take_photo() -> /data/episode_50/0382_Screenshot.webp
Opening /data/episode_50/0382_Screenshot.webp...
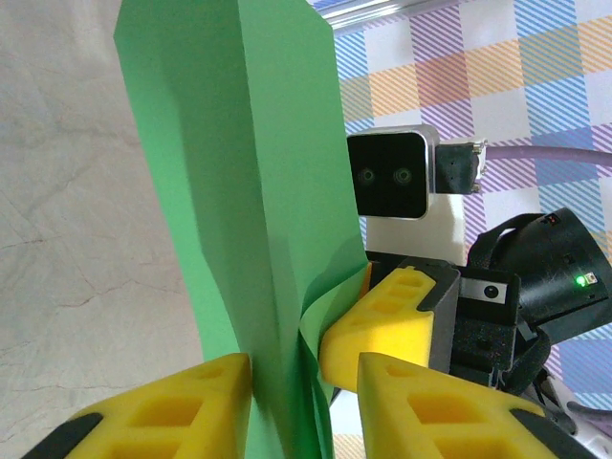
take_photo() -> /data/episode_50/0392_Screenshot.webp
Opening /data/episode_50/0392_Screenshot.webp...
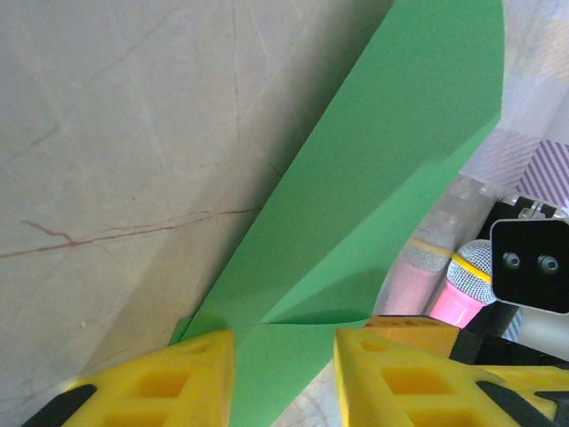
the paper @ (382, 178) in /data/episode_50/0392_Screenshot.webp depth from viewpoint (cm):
10.9
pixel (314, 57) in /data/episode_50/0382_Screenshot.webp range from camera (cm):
9.3
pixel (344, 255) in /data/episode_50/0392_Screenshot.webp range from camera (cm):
11.6
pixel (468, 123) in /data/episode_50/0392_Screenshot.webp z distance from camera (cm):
12.3
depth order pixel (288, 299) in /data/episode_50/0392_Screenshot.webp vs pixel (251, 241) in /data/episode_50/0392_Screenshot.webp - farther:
pixel (288, 299) in /data/episode_50/0392_Screenshot.webp
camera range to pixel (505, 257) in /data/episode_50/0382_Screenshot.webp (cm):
22.8
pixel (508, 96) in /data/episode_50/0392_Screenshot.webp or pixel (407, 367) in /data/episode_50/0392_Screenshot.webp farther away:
pixel (508, 96) in /data/episode_50/0392_Screenshot.webp
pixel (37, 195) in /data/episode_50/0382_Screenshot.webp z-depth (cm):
24.2
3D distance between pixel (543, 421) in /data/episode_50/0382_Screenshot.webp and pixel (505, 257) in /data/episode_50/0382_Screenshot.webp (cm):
18.9
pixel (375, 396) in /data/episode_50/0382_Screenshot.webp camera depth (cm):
7.3
